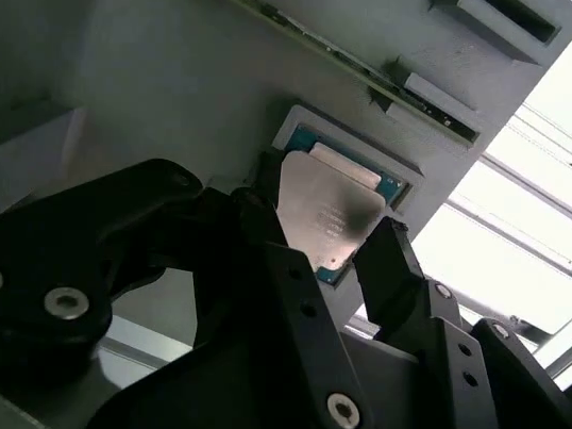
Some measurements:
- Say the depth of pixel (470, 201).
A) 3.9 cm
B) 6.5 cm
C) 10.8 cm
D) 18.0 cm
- D)
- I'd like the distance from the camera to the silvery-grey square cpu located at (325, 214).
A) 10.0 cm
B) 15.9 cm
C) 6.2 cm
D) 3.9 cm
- B)
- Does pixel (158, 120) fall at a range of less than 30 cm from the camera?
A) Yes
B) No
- A)
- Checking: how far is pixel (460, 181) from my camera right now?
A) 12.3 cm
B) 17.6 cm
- B)
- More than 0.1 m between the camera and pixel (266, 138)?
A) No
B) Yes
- B)
